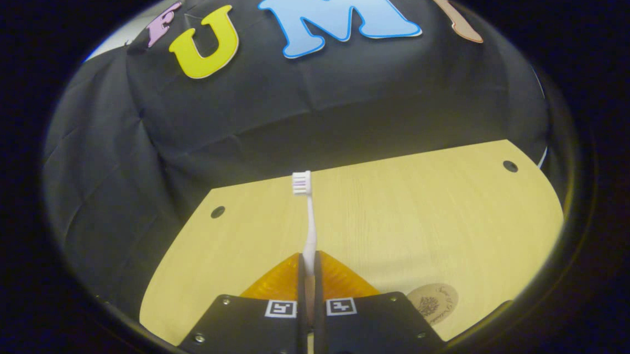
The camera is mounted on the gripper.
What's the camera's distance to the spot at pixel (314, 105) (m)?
About 0.440 meters
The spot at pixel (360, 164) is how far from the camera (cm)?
About 51.6 centimeters
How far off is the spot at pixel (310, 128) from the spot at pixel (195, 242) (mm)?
About 502 millimeters
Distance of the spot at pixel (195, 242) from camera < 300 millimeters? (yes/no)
No
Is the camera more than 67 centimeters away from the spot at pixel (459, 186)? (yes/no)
No
